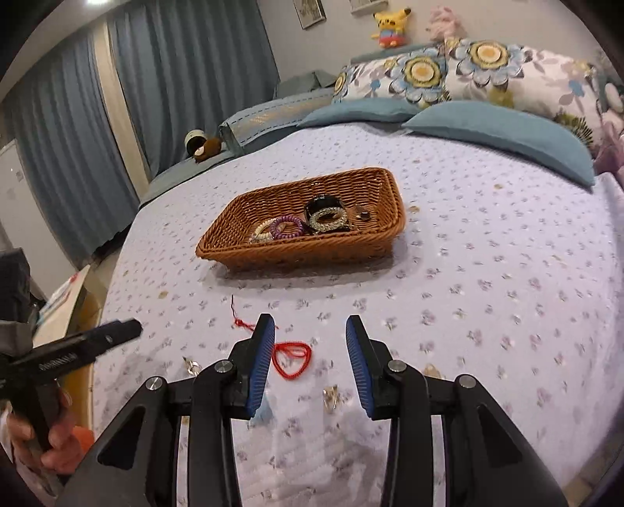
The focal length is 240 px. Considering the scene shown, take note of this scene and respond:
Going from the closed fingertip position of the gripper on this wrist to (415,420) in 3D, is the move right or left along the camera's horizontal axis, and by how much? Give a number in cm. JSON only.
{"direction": "right", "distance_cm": 2.8}

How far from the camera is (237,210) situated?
422 millimetres

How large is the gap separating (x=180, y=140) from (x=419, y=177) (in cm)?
226.3

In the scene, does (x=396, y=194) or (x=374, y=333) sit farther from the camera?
(x=396, y=194)

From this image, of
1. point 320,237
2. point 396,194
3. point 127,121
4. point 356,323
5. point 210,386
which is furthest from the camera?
point 127,121

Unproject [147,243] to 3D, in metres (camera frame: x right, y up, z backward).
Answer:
(-0.447, 0.045, -0.543)

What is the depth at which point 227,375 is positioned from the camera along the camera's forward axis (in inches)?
2.78

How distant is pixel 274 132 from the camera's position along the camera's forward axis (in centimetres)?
113.8

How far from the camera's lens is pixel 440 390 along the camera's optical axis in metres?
0.064

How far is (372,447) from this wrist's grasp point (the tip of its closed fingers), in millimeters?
108

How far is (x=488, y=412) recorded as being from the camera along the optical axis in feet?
0.153

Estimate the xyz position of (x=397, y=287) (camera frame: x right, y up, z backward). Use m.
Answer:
(0.095, -0.031, -0.249)

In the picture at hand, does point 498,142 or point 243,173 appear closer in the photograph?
point 498,142

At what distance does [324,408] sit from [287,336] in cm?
9.1

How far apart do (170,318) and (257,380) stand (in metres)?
0.289

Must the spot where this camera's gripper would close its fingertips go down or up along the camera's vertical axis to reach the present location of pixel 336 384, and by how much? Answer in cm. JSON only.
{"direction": "down", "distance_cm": 6.9}

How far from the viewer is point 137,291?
36.8 cm

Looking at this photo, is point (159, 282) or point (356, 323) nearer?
point (356, 323)

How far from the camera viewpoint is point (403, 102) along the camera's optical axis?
2.411ft

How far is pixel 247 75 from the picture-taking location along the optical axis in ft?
6.035

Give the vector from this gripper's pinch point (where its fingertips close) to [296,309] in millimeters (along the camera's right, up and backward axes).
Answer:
(-17, -20, -139)

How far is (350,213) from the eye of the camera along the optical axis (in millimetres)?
378

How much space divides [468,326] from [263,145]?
1.239 meters

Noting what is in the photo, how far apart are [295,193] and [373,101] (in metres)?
0.649

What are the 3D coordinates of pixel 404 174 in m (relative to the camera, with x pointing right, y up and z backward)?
(0.217, 0.198, -0.501)

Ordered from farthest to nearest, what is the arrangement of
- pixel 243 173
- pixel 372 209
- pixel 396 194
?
pixel 243 173, pixel 372 209, pixel 396 194

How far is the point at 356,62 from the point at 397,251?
1.406 meters
